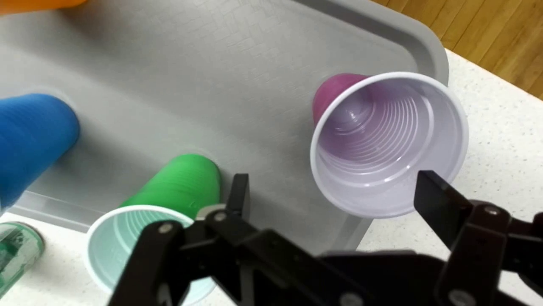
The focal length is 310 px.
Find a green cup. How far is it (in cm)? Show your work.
Position in the image: (181, 190)
Opposite edges: (87, 270), (214, 163)
Size in the image = √((214 - 87)² + (270 - 163)²) = 166 px
Physical size ≈ 13.5 cm
Depth = focal length · physical size / size in the image = 310 · 13.5 / 166 = 25.2 cm
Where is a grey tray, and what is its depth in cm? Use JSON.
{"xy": [187, 75], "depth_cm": 28.1}
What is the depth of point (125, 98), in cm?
28.8
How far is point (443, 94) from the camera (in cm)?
16.9
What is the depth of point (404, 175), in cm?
21.4
